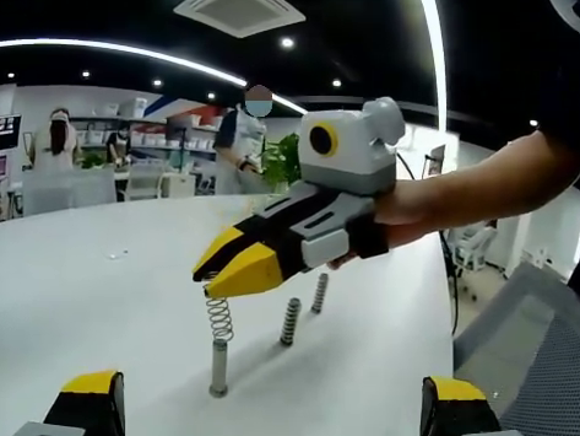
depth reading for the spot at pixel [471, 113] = 147.9 in.
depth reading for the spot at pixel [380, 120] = 7.1 in.
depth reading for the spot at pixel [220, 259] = 6.9 in.
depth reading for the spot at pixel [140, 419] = 5.1 in.
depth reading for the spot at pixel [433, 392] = 2.9 in.
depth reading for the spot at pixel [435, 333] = 12.8 in.
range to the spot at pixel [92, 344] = 7.5 in.
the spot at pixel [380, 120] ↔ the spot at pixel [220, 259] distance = 6.2 in.
